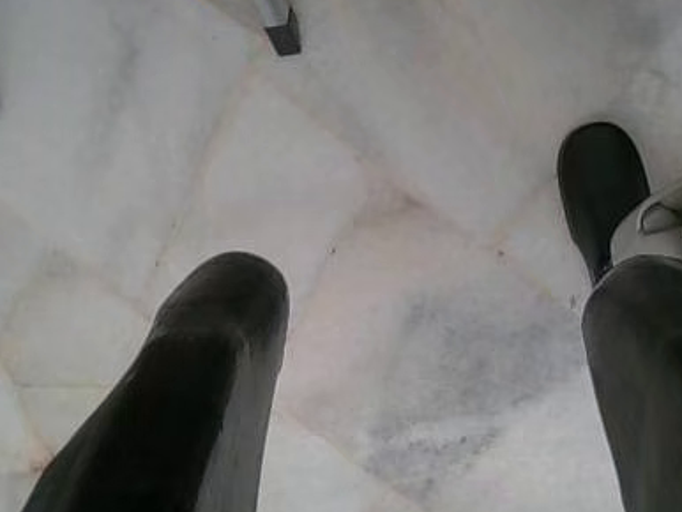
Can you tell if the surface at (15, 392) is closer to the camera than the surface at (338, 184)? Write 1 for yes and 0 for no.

0

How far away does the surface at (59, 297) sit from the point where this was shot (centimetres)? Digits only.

71.0

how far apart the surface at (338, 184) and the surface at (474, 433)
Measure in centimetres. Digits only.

26.1

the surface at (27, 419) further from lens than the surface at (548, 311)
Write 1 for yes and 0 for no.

1

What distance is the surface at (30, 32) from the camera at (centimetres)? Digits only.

66.1

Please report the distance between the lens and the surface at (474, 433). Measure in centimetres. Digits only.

64.5

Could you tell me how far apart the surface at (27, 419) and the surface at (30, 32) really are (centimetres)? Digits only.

38.8

